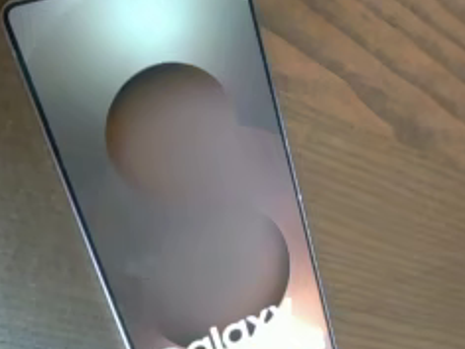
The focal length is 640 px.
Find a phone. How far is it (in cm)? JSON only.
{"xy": [136, 42], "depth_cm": 19.6}
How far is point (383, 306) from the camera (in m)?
0.286
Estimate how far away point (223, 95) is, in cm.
21.5
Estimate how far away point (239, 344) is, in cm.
24.2
